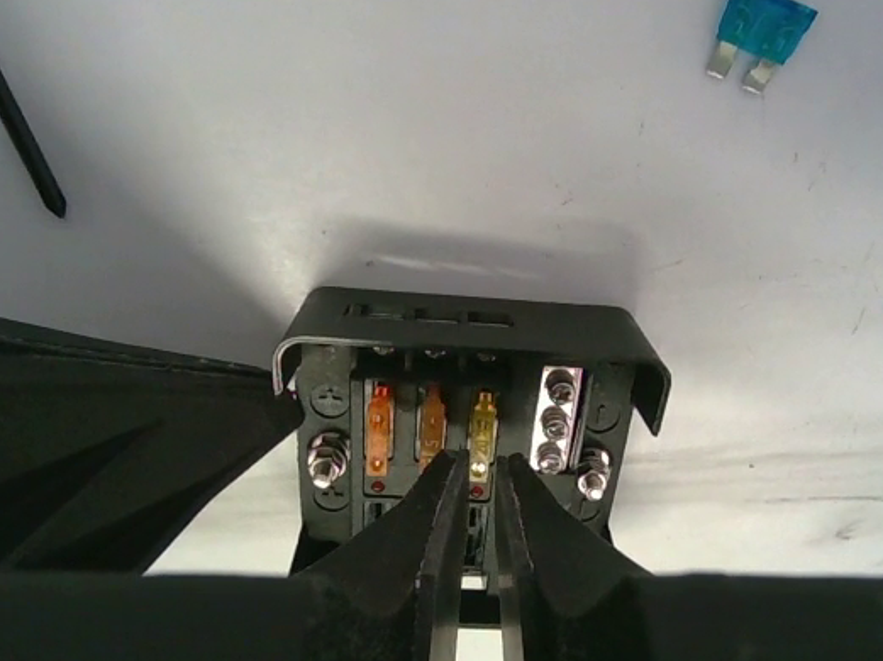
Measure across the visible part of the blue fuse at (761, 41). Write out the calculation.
True size ≈ 1.7 cm
Opposite edges: (720, 24), (790, 54)
Apparent size = √((790 - 720)² + (54 - 24)²) = 76 px
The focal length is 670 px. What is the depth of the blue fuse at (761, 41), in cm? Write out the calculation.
Distance from the camera = focal length × true size / apparent size = 670 × 1.7 / 76 = 15.0 cm
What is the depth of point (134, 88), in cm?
14.0
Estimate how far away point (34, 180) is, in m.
0.144
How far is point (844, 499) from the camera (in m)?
0.210
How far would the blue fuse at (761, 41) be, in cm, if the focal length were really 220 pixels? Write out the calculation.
Distance from the camera = focal length × true size / apparent size = 220 × 1.7 / 76 = 4.9 cm
